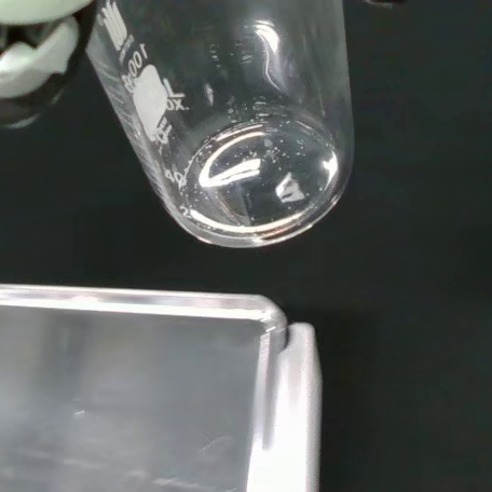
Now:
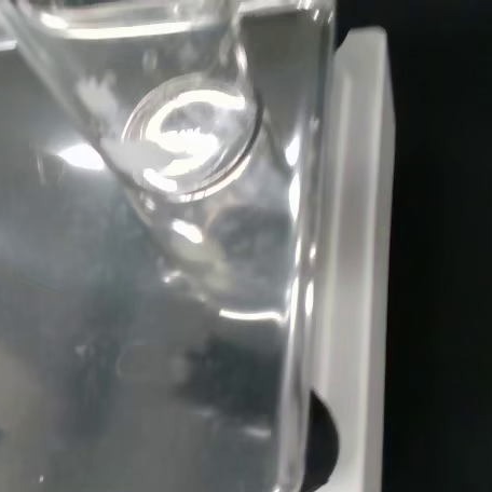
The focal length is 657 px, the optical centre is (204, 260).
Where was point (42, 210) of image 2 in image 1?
[60, 438]
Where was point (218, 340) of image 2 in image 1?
out of view
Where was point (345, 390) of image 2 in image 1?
out of view
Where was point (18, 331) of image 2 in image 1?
out of view
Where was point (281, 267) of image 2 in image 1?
out of view
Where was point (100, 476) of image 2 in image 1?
out of view
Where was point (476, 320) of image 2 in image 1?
out of view
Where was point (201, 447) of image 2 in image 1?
out of view
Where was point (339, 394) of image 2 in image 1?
out of view
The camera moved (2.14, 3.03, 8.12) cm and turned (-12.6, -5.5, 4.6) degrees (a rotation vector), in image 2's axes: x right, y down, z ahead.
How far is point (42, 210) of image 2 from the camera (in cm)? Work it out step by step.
In image 1: (60, 438)
Lens distortion: small
Without the rotation = (60, 438) rotated by (12.6, 5.5, -4.6) degrees = (137, 296)
Shift in x = 137 - 42 = 95 px
Pixels from centre = 137 - 204 = -67 px
Depth = (focal length * move right - pixels from centre * move ahead) / shift = (657 * 2.14 - (-67) * 8.12) / 95 = (1405.98 - (-544.04)) / 95 = 1950.02 / 95 = 20.5 cm
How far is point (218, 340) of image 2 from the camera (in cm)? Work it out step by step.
In image 1: out of view, so can't triangulate
Depth ~ 16.7 cm
